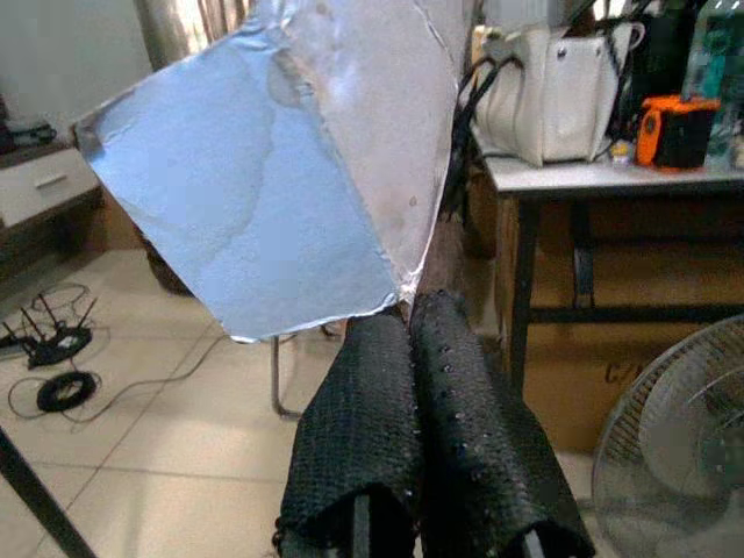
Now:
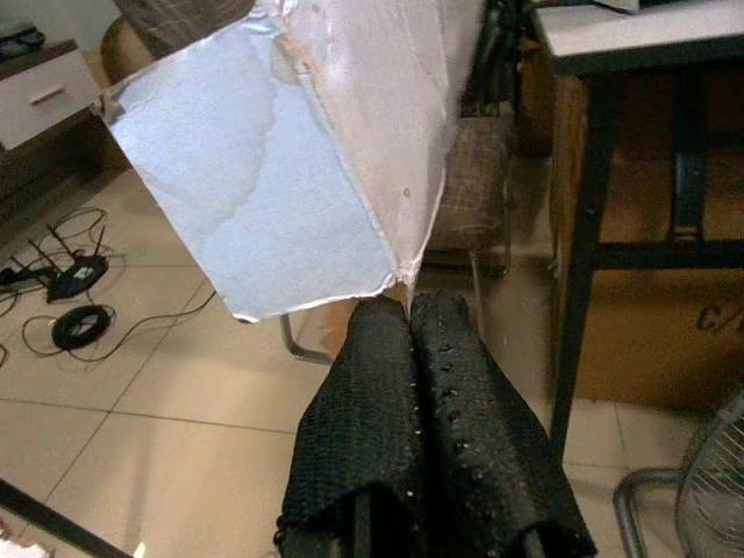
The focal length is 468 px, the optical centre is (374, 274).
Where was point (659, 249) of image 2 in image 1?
[568, 311]
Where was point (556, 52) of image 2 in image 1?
[499, 186]
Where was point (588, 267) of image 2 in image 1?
[524, 323]
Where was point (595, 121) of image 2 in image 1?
[523, 226]
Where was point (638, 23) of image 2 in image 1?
[543, 173]
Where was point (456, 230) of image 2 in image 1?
hidden
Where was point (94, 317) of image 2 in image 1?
[80, 383]
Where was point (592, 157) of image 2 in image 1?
[522, 249]
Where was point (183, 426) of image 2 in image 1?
[174, 478]
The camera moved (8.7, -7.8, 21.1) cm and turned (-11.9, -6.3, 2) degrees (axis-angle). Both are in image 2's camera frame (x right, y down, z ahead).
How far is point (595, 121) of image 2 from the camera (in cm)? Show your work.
Match in image 1: (523, 226)
Lens distortion: small
Without the rotation = (523, 226) rotated by (11.9, 6.3, -2) degrees = (587, 113)
Shift in x = 587 − 595 = -8 px, too small to triangulate
Depth ≈ 43.3 cm
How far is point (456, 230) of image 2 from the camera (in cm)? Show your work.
Match in image 1: hidden, so can't triangulate
Depth ≈ 74.5 cm
